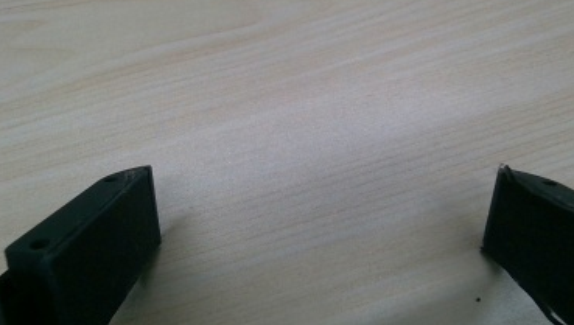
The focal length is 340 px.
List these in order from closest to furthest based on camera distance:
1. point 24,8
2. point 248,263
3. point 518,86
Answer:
point 248,263 < point 518,86 < point 24,8

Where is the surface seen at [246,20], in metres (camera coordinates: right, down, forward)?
(-0.017, -0.058, 0.139)

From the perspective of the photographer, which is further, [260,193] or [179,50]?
[179,50]

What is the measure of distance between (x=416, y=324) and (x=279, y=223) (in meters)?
0.046

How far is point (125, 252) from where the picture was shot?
7.4cm

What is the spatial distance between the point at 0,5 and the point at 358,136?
161mm

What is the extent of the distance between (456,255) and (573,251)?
3.8 centimetres

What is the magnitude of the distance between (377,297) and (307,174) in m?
0.041

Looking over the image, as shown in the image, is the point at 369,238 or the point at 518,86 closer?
the point at 369,238

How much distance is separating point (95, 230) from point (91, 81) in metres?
0.084

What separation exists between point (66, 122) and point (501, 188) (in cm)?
13.4

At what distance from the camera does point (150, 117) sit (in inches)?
4.68

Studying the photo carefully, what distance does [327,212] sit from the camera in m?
0.102

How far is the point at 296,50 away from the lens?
0.132 meters

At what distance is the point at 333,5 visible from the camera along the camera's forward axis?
0.470ft

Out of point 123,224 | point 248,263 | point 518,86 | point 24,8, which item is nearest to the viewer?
point 123,224

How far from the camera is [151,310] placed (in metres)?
0.091

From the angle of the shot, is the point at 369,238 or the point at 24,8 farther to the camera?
the point at 24,8

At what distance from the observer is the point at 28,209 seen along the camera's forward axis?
4.11 inches

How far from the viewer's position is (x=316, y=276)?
0.094m

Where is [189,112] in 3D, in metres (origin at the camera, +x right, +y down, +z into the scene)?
(-0.034, -0.018, 0.119)

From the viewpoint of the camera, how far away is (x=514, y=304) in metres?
0.089

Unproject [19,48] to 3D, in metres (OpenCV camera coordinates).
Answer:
(-0.106, -0.045, 0.134)
